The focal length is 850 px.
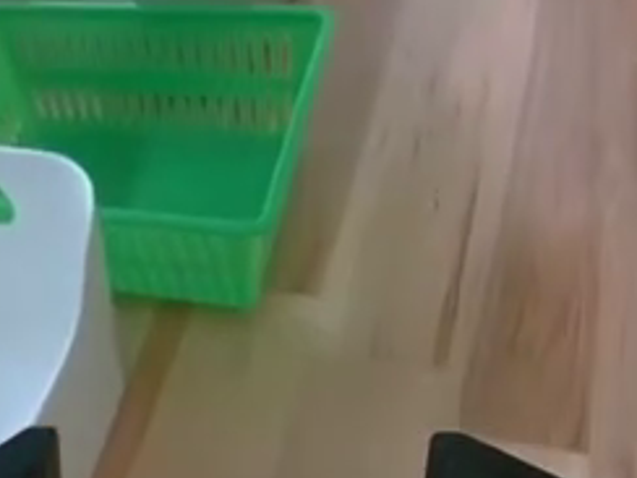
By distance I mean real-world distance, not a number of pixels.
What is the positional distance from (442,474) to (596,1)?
0.359 metres

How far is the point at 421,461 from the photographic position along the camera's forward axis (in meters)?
0.265

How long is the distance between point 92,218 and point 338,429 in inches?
4.12

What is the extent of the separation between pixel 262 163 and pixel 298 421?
123mm

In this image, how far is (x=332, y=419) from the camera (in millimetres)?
275

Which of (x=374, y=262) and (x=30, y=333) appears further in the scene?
(x=374, y=262)

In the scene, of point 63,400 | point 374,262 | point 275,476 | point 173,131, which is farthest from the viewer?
point 173,131

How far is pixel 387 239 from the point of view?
0.328m

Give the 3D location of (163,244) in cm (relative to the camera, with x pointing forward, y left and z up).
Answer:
(26.9, 5.0, -0.2)

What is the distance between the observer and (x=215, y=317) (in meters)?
0.305

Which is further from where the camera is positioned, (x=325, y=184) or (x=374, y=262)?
(x=325, y=184)

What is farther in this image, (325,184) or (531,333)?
(325,184)

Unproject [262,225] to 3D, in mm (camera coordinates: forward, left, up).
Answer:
(257, 17, 4)

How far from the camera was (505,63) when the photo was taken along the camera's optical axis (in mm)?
393

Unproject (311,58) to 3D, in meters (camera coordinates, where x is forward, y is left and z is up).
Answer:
(0.334, 0.004, 0.067)

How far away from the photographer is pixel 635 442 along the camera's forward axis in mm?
267

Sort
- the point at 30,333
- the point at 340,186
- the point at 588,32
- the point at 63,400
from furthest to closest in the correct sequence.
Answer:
the point at 588,32, the point at 340,186, the point at 30,333, the point at 63,400

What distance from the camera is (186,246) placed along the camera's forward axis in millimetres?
269

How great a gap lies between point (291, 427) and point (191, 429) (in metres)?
0.033

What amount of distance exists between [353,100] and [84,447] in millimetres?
200

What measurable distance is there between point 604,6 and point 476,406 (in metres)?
0.220

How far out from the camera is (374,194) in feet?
1.126

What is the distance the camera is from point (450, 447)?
0.339ft
